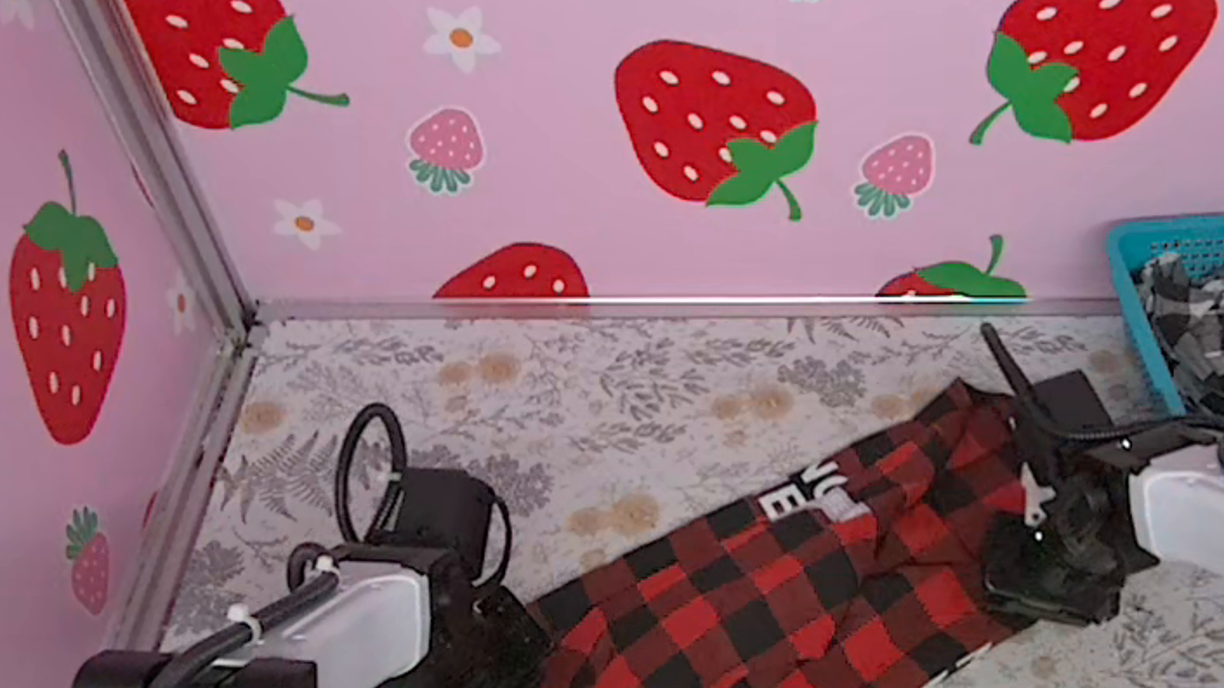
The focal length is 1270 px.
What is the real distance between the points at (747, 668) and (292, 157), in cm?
60.8
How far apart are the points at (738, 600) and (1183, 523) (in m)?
0.393
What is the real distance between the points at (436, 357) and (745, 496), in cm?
33.8
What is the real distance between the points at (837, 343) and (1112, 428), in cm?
41.2
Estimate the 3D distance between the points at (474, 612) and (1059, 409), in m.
0.399
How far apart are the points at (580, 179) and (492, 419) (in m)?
0.234
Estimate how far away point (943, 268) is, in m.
1.251
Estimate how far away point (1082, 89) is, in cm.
109.1
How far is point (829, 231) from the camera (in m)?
1.209
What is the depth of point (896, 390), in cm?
117.6
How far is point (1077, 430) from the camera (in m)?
0.841
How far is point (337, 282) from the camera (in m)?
1.235
